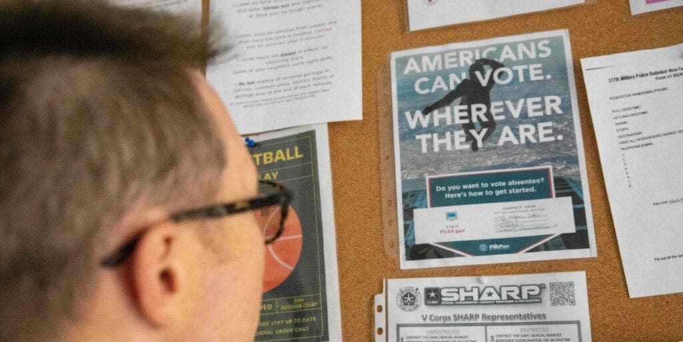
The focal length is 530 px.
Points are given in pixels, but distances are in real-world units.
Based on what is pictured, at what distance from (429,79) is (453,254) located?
0.24 meters

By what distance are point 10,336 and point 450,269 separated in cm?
46

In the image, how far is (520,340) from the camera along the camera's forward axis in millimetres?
614

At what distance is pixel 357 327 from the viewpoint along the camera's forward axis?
674mm

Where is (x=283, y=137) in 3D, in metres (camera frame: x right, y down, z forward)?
(-0.08, -0.05, 0.75)

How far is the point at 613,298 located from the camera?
603 millimetres

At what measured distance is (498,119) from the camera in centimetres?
67

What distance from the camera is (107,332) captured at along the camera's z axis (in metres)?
0.38

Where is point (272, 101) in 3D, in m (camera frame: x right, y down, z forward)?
(-0.10, -0.10, 0.77)

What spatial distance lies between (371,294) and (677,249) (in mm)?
357

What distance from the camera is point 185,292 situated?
407 millimetres

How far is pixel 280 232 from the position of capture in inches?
22.5

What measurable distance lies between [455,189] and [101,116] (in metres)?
0.44

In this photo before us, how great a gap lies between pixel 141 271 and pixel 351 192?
37cm

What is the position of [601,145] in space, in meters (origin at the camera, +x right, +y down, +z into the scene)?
(0.31, -0.03, 0.64)

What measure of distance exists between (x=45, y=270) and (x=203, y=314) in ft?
0.40

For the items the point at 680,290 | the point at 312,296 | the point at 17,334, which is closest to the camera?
the point at 17,334

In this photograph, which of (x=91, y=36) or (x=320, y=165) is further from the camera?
(x=320, y=165)

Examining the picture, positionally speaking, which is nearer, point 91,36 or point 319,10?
point 91,36

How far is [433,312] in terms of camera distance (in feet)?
2.13

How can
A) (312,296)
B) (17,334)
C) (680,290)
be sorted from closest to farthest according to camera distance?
(17,334)
(680,290)
(312,296)

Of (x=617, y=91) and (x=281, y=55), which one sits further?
(x=281, y=55)

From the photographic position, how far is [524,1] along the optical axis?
0.70m
